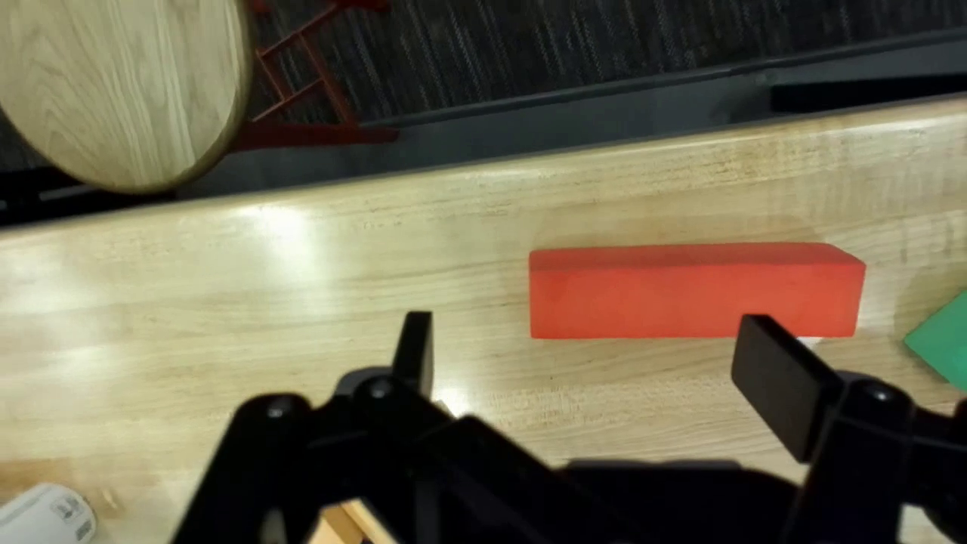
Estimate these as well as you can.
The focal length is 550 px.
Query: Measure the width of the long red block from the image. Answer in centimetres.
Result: About 4.8 cm across.
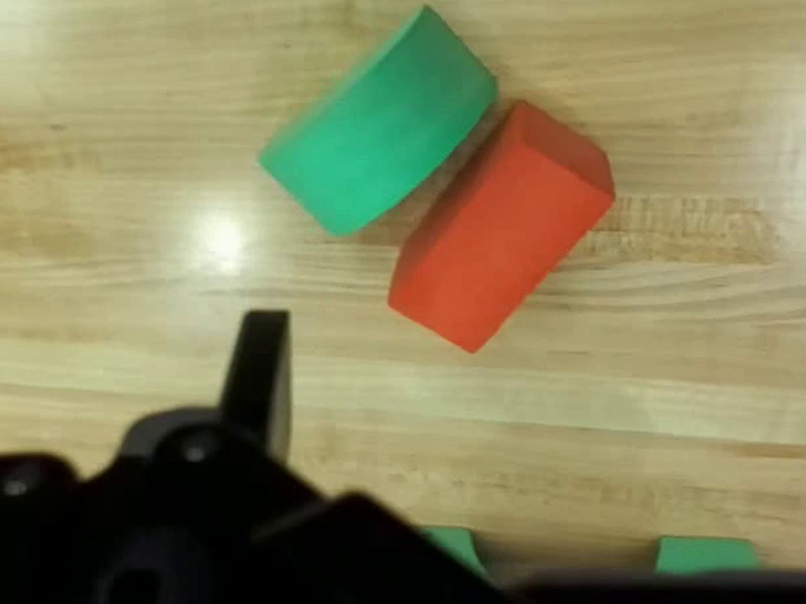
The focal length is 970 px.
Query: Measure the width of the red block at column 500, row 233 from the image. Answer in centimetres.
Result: About 4.4 cm across.
